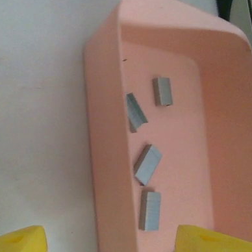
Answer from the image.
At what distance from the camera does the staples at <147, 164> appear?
about 170 millimeters
